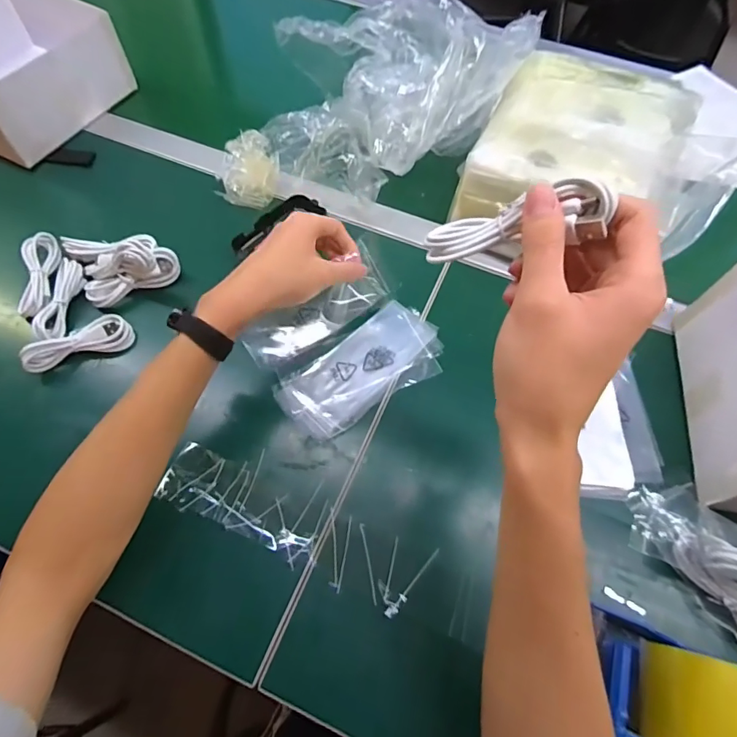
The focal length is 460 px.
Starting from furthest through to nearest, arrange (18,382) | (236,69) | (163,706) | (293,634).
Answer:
(236,69), (163,706), (18,382), (293,634)

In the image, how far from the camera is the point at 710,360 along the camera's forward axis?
41.6 cm

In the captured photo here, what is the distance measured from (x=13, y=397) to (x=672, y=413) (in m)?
0.65

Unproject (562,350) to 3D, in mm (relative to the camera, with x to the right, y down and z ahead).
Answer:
(90, -8, 214)

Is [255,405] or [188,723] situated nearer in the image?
[255,405]

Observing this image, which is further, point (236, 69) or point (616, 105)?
point (236, 69)

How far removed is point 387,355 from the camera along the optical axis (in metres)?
0.47

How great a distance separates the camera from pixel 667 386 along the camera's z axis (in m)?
0.47

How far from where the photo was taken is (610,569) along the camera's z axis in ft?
1.25

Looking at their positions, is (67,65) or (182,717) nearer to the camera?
(67,65)

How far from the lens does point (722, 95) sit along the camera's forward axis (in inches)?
26.28

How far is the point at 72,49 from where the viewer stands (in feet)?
1.82

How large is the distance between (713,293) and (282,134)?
49.4cm

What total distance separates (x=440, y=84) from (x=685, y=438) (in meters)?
0.41

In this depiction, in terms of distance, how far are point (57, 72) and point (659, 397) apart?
771mm

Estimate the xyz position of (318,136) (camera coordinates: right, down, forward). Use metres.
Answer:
(-0.058, -0.271, 0.538)

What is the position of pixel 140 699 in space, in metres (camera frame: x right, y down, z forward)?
(-0.644, 0.936, 1.303)

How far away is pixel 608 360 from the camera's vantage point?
0.717 feet

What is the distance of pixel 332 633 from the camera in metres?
0.36

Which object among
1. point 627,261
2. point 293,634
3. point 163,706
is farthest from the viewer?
point 163,706

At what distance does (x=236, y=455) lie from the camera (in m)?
0.52

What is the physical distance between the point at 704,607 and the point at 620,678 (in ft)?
0.42

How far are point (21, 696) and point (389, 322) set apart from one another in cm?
39.4
